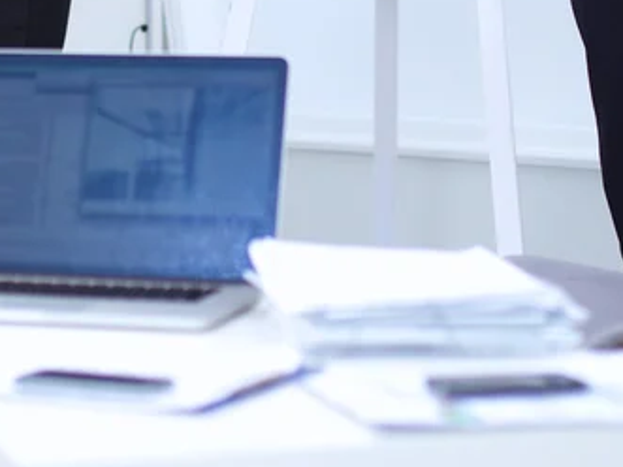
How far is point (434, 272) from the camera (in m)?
2.447
